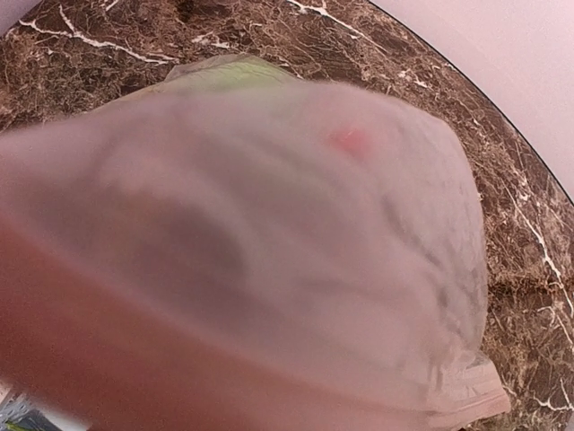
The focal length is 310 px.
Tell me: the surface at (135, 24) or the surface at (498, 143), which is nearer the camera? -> The surface at (135, 24).
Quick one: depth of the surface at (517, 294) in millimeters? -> 303 millimetres.
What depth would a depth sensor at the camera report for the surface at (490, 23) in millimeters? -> 294 millimetres.
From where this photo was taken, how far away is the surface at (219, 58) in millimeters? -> 298 millimetres.
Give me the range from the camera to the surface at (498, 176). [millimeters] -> 335 millimetres.
